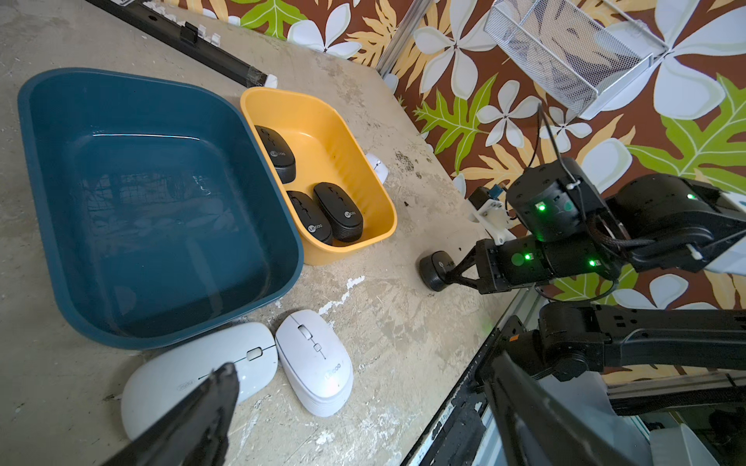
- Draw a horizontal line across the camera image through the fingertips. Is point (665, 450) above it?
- no
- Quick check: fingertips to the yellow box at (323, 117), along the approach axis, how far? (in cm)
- 40.1 cm
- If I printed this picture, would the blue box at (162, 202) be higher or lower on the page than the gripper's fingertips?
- higher
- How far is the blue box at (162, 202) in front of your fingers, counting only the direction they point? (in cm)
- 18.9 cm
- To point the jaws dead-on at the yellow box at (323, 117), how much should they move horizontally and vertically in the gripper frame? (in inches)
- 3.1 in left, 1.8 in up
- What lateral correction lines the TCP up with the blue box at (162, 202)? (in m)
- 0.215 m left
